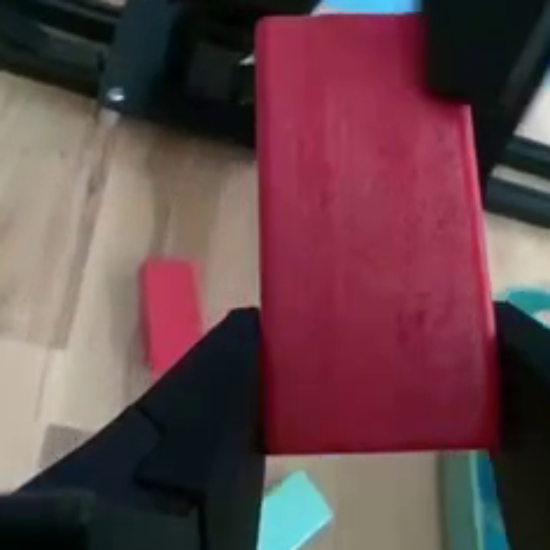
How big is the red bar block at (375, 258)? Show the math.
Actual span ≈ 5.9 cm
Opposite edges: (369, 15), (381, 451)
Span in pixels = √((381 − 369)² + (451 − 15)²) = 436 px
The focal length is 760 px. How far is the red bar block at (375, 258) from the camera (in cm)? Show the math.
Distance from the camera = focal length × actual span ÷ span in pixels = 760 × 5.9 ÷ 436 = 10.3 cm
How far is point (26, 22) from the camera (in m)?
0.484
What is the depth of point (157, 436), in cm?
6.8
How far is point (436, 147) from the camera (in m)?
0.101
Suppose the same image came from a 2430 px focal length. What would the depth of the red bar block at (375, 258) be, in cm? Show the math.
Distance from the camera = focal length × actual span ÷ span in pixels = 2430 × 5.9 ÷ 436 = 32.9 cm
